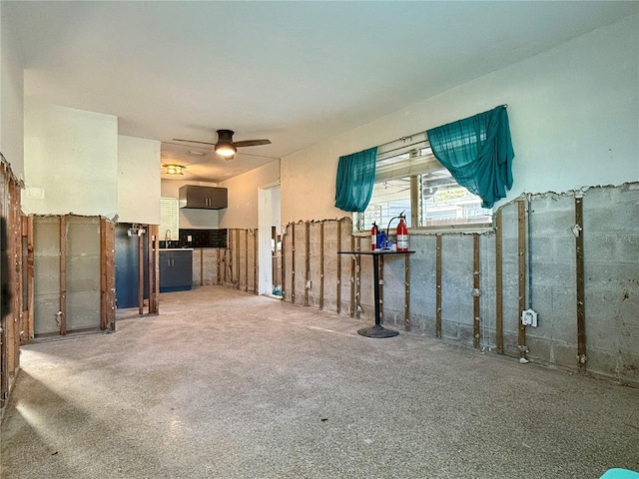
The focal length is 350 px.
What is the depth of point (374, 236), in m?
4.424
